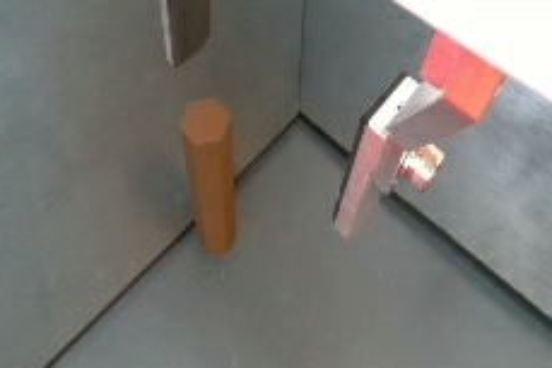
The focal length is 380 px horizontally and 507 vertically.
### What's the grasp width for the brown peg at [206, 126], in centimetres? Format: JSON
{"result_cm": 3.0}

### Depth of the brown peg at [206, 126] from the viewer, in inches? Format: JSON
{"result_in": 9.5}

